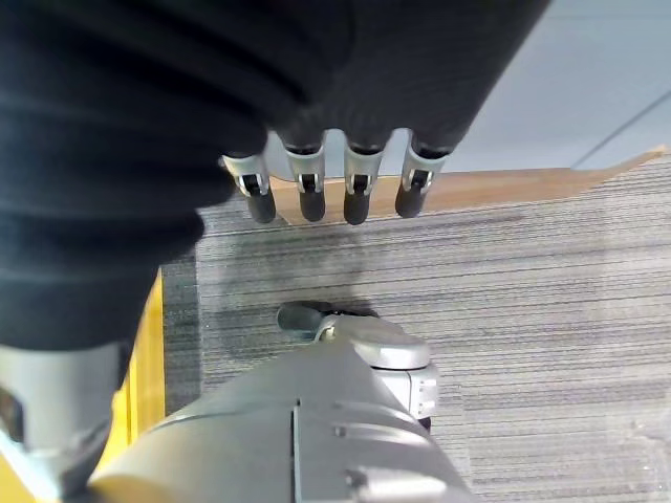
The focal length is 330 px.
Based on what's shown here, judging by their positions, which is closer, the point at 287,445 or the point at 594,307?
the point at 287,445

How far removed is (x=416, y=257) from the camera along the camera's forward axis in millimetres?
601

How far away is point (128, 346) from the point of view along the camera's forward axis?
0.08m

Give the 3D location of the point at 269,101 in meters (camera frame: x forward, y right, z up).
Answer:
(0.065, -0.010, 0.033)

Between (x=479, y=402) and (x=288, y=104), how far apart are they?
25.07 inches

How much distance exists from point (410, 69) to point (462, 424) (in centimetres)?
63.0

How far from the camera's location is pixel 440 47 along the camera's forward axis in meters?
0.07

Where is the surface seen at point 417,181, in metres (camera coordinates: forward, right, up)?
(0.186, 0.055, 0.048)

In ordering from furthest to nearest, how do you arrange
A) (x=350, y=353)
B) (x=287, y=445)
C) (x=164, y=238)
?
(x=350, y=353)
(x=287, y=445)
(x=164, y=238)

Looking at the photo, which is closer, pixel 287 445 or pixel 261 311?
pixel 287 445

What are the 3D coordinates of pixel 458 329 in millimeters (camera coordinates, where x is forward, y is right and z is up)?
(587, 245, -109)

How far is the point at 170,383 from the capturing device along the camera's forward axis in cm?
62.1

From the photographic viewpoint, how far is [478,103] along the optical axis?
101 mm

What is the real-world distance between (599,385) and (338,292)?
0.47 meters

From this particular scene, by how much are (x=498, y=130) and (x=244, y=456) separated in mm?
303

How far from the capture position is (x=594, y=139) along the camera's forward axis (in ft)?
0.98

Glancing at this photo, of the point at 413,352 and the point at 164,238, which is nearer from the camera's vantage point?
the point at 164,238

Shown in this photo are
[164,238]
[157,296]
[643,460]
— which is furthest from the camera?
[643,460]

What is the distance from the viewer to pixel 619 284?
565mm

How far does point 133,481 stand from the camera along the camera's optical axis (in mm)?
100

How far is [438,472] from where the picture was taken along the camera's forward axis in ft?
0.43

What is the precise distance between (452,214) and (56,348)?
0.62m

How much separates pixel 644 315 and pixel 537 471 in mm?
318
